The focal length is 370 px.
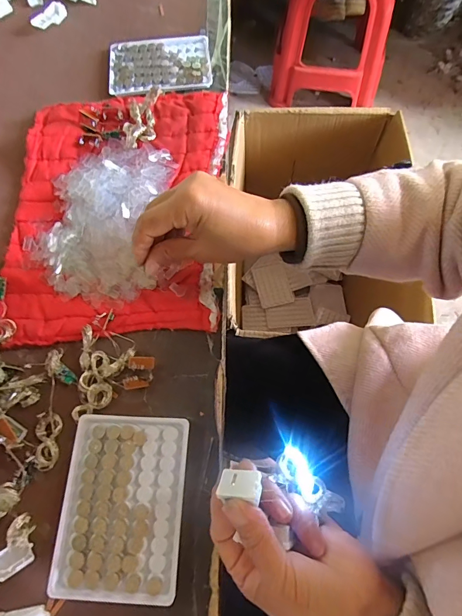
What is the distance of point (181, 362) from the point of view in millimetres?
348

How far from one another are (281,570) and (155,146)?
0.421 meters

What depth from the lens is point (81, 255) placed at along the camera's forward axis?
378 mm

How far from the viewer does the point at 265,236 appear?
0.305 m

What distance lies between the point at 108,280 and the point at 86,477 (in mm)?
179

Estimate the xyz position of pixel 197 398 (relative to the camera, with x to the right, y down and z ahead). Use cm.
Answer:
(-3.0, 8.1, 33.6)

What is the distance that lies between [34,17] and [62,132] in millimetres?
232

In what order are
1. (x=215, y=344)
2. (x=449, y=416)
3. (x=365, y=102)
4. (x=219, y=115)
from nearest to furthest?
1. (x=449, y=416)
2. (x=215, y=344)
3. (x=219, y=115)
4. (x=365, y=102)

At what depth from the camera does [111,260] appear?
0.377 m

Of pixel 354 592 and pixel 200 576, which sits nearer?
pixel 354 592

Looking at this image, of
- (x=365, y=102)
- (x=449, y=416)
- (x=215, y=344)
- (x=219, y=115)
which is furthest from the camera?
(x=365, y=102)

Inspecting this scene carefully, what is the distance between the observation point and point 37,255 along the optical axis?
38.5cm

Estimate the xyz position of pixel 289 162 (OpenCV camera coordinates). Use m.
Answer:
(0.138, -0.342, 0.877)

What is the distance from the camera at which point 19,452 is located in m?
0.310

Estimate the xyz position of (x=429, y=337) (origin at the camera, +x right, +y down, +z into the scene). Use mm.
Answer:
(232, 35, 436)

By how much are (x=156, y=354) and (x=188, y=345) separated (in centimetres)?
3.1

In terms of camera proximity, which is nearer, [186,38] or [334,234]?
[334,234]

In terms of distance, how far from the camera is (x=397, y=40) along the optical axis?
1516 mm

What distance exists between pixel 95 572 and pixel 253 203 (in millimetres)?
309

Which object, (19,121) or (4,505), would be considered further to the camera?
(19,121)

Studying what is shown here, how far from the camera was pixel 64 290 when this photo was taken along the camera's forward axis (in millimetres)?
368

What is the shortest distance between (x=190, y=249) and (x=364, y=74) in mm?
1315

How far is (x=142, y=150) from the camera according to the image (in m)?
0.433
